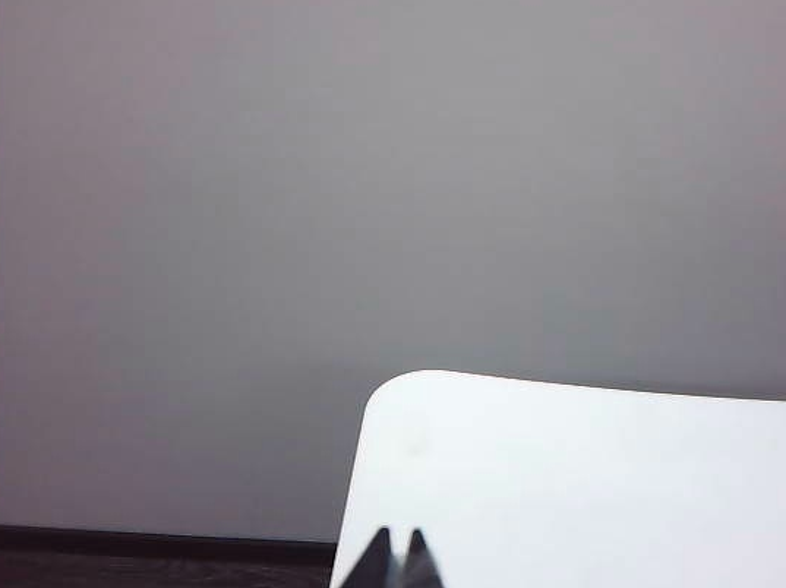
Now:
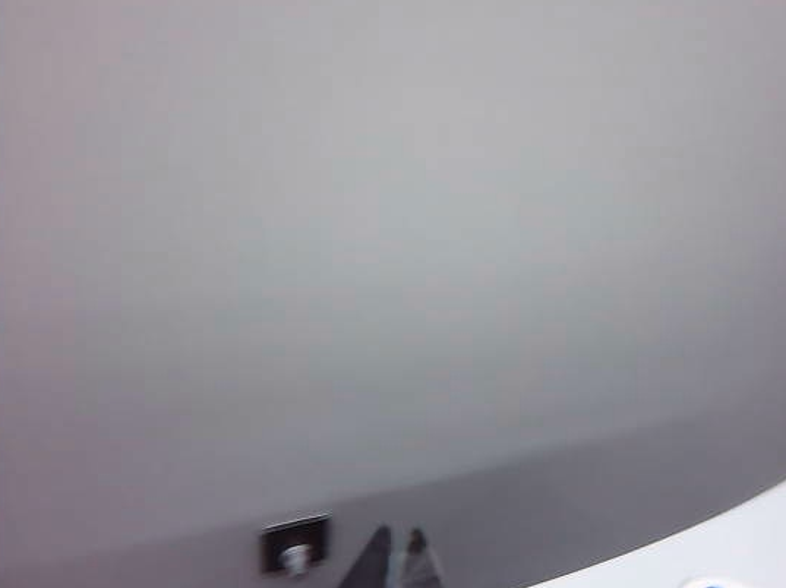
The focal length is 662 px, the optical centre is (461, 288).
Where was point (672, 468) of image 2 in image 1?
out of view
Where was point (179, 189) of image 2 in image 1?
[510, 17]
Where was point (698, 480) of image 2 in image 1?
out of view
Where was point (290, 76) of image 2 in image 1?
out of view
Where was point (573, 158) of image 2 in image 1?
out of view
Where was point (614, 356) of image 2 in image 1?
out of view
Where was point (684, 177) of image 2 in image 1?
out of view
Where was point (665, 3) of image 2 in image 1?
out of view
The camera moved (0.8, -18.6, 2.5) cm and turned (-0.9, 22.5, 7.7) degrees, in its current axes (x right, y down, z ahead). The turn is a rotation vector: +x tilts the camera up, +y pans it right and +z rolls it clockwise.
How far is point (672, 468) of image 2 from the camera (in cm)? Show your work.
Same point in image 1: out of view, so can't triangulate
Depth by eye ≈ 116.1 cm
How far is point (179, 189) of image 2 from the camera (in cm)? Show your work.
Same point in image 1: (510, 17)
Lens distortion: small
Corrected for the turn = (510, 17) rotated by (0.9, -22.5, -7.7) degrees = (201, 1)
Parallax in y = 1 − 189 = -188 px
Pixels from centre = 1 − 288 = -287 px
Depth = (focal length × move down − pixels from centre × move ahead) / parallax = (662 × (-18.6) − (-287) × 2.5) / (-188) = (-12313.2 − (-717.5)) / (-188) = -11595.7 / (-188) = 61.7 cm
